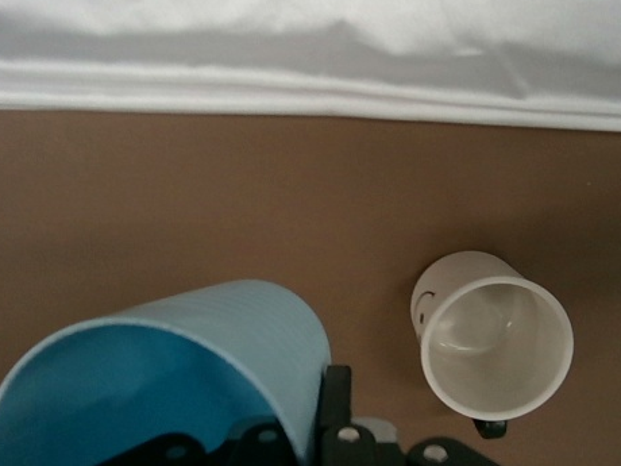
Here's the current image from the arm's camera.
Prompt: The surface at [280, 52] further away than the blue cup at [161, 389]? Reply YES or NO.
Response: YES

